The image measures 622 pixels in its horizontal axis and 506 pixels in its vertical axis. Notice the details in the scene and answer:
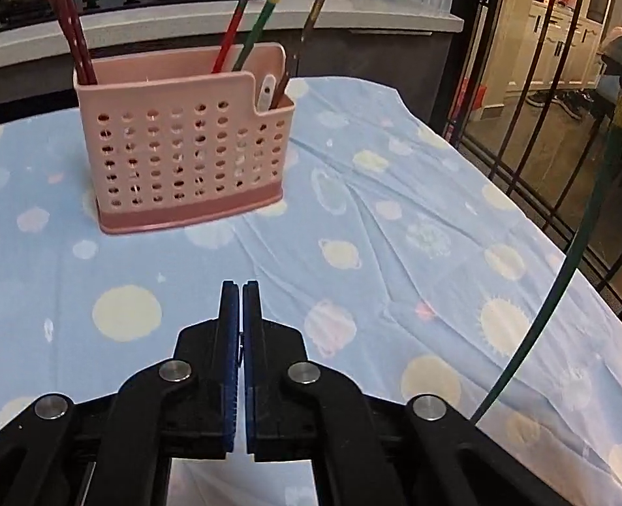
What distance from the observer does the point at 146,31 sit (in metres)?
0.606

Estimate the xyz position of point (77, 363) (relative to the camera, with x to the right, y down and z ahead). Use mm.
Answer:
(-162, 86, 247)

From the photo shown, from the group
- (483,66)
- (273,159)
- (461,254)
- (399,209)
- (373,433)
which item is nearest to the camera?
(373,433)

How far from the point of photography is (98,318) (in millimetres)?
275

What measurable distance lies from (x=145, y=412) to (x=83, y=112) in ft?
0.853

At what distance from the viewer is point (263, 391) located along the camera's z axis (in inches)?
3.21

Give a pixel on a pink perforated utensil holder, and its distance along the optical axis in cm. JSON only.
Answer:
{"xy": [185, 149], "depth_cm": 30.4}

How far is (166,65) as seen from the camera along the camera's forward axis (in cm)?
30.1

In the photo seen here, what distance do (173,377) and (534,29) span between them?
323.9 centimetres

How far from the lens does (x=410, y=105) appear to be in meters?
1.121

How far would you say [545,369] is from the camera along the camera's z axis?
31.4cm

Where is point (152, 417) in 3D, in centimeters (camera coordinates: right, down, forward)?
(-2.8, 3.2, 6.6)

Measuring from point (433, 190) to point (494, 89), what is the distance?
2279 millimetres

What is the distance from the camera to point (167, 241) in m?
0.342

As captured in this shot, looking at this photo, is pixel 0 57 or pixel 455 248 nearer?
pixel 455 248

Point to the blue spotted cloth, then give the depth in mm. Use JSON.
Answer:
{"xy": [12, 286], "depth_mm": 269}

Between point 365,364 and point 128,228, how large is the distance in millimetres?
235

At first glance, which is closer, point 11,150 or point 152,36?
point 11,150

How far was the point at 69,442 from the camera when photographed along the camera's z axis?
0.060 m
